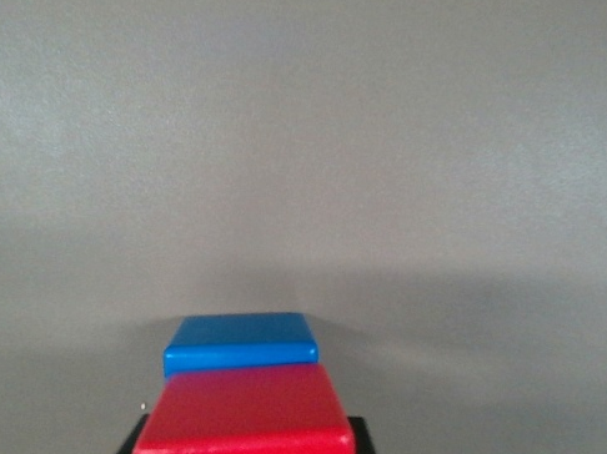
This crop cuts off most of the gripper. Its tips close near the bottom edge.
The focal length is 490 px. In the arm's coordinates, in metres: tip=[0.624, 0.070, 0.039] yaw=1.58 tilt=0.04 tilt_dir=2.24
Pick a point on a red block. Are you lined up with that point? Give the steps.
Red block: pixel (242, 445)
Going straight down, the gripper lands at: (257, 442)
Gap right in the picture ≈ -0.003 m
Gap up in the picture ≈ 0.022 m
Picture right, in the arm's axes = (cos(yaw), sin(yaw)) = (cos(1.58), sin(1.58)) = (-0.009, 1.000)
Picture up, in the arm's axes = (-sin(yaw), cos(yaw)) = (-1.000, -0.009)
Move = gap right × picture right + gap up × picture up = -0.003 × (-0.009, 1.000) + 0.022 × (-1.000, -0.009) = (-0.022, -0.003) m
New position = tip + move = (0.624, 0.070) + (-0.022, -0.003) = (0.602, 0.067) m
Length of the move = √((-0.022)² + (-0.003)²) = 0.022 m
Lined up (within 0.02 m)? 0.022 ≥ 0.02, so no
